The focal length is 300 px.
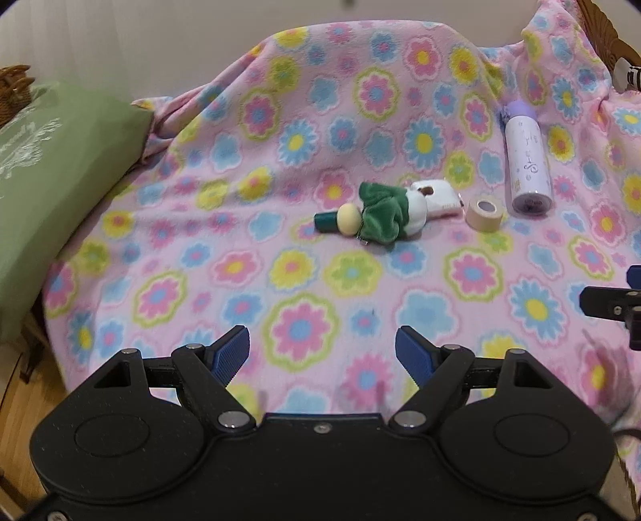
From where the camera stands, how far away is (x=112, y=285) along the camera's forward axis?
314 mm

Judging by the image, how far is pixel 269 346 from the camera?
25.3 centimetres

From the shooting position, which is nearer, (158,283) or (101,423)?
(101,423)

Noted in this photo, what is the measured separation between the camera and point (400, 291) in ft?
0.94

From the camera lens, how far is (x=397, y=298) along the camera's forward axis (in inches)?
11.09

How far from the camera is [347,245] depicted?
1.158 ft

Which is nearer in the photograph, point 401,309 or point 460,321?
point 460,321

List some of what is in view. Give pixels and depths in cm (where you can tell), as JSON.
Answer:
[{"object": "pink flowered blanket", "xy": [281, 168], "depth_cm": 41.1}, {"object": "small white folded cloth", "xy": [439, 198], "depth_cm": 35.9}, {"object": "purple cap", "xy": [519, 110], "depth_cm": 35.8}, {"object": "tan tape roll", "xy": [483, 215], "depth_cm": 32.8}, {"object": "green pillow", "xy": [48, 192]}]

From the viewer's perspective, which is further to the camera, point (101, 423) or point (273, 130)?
point (273, 130)

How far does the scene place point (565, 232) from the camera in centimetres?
30.5

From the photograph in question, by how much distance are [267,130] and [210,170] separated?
0.11 metres

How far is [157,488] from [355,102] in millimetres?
451

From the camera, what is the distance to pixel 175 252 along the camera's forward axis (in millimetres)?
358

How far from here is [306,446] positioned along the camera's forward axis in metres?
0.05

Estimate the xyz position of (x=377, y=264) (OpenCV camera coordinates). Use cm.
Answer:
(5.9, 0.3, 32.3)

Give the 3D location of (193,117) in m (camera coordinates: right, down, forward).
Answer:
(-0.221, -0.245, 0.430)

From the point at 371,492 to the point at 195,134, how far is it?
500mm

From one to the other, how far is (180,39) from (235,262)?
1.374ft
